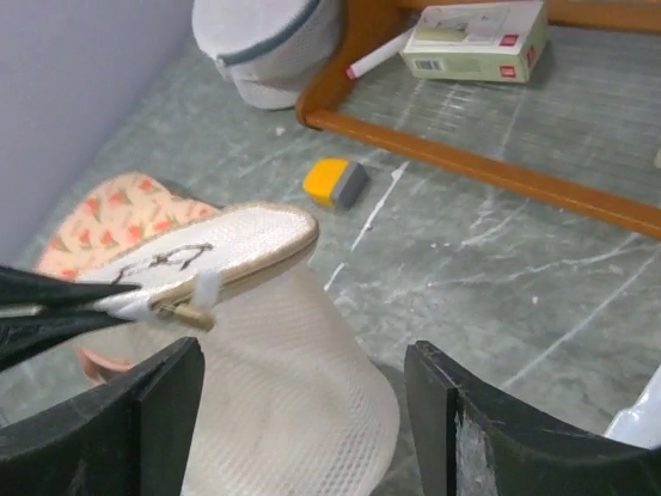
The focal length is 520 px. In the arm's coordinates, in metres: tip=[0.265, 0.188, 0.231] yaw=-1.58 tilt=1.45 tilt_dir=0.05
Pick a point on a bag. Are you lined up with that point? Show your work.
Bag: at (298, 412)
Spot straight below the gripper: (483, 489)
Error right in the picture ≈ -0.071 m
Error up in the picture ≈ 0.027 m
Picture right, in the arm's axes = (cos(yaw), sin(yaw)) = (cos(-1.58), sin(-1.58)) = (-0.009, -1.000)
Picture up, in the arm's axes = (-sin(yaw), cos(yaw)) = (1.000, -0.009)
Move = error right · picture right + error up · picture up = -0.071 · (-0.009, -1.000) + 0.027 · (1.000, -0.009) = (0.028, 0.071) m
New position = tip + move = (0.265, 0.188) + (0.028, 0.071) = (0.293, 0.259) m
Distance to move = √(0.028² + 0.071²) = 0.076 m
Lined up (within 0.02 m)? 0.076 ≥ 0.02, so no
